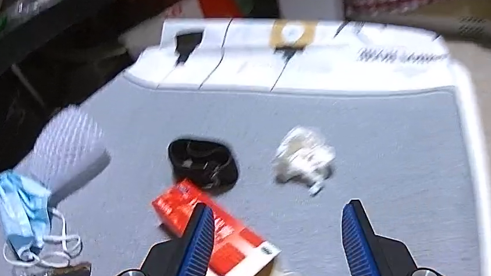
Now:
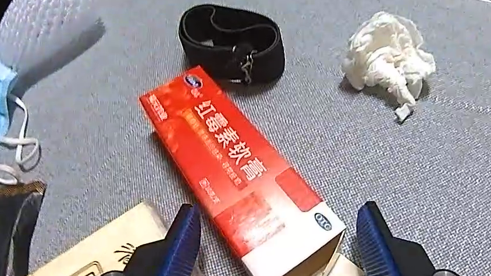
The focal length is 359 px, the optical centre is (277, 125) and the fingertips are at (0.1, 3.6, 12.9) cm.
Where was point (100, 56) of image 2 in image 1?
[111, 177]
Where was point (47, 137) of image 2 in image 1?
[85, 234]
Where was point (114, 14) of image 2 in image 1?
[115, 146]
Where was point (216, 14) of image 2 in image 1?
[190, 144]
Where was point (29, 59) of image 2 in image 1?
[59, 180]
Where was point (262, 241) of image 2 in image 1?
[234, 265]
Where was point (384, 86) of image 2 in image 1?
[300, 175]
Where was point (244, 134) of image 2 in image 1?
[220, 214]
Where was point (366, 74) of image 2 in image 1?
[288, 170]
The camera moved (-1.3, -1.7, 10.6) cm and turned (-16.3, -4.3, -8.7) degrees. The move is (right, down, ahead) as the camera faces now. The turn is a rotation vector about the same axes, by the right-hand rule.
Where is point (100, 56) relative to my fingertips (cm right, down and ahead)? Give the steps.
Match in image 1: (111, 177)
Lens distortion: large, but it mostly cancels out here
Corrected for the turn = (111, 177) rotated by (16.3, 4.3, 8.7) degrees = (143, 51)
Shift in x = 143 - 100 = 43 px
Pixels from centre = 143 - 277 = -134 px
Depth = (focal length * move right - pixels from centre * move ahead) / shift = (359 * (-1.3) - (-134) * 10.6) / 43 = (-466.7 - (-1420.4)) / 43 = 953.7 / 43 = 22.2 cm
Right of the camera ~ -12.1 cm
Down from the camera ~ -4.7 cm
Offset = (right, down, depth) - fingertips = (-12.1, -4.7, 22.2) - (0.1, 3.6, 12.9) = (-12.2, -8.3, 9.3) cm
Between the fingers? no
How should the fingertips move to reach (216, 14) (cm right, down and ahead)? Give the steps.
Match in image 1: (190, 144)
Lens distortion: too large to triangulate
Depth ~ 19.6 cm
Right of the camera ~ -3.5 cm
Down from the camera ~ -6.4 cm
Offset = (right, down, depth) - fingertips = (-3.5, -6.4, 19.6) - (0.1, 3.6, 12.9) = (-3.6, -10.0, 6.7) cm
Between the fingers? no
